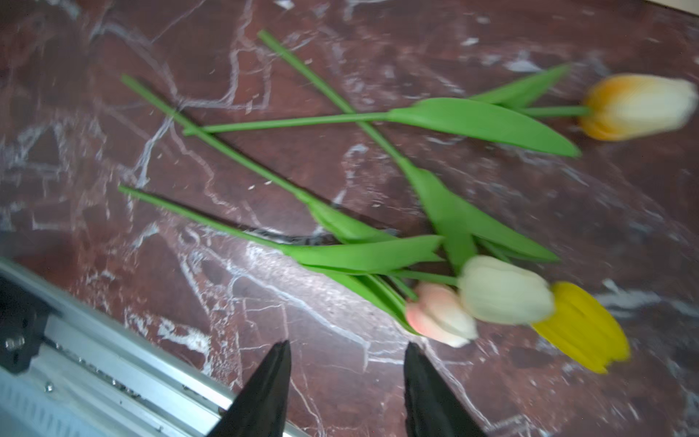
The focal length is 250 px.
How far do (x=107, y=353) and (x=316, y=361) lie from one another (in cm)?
20.5

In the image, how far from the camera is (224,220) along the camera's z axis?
208mm

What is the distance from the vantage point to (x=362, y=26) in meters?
0.18

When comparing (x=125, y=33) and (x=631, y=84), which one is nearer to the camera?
(x=631, y=84)

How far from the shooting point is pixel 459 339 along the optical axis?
0.16 meters

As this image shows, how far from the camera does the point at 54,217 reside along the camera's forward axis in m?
0.23

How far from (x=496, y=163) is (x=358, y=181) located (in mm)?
99

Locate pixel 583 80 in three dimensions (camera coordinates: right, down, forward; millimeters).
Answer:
(155, -86, 166)

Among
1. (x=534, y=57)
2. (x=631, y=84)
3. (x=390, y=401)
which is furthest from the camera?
(x=390, y=401)

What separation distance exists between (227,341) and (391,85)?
23.9 centimetres

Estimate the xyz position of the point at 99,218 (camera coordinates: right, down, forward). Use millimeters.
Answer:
(-237, 0, 226)

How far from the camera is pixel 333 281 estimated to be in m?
0.20

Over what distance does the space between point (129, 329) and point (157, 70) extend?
223 millimetres

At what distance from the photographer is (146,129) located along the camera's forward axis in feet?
0.70

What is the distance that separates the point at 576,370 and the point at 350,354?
159mm

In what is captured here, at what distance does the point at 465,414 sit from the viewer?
0.06 metres

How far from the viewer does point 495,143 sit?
17.6cm

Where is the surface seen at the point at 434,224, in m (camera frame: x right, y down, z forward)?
(0.060, 0.004, 0.175)

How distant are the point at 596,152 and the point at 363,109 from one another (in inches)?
6.29

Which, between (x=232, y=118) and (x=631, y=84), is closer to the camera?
(x=631, y=84)

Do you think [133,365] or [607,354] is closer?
[607,354]

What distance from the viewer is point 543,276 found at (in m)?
0.18

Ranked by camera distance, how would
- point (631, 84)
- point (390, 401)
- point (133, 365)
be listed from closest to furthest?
point (631, 84), point (390, 401), point (133, 365)
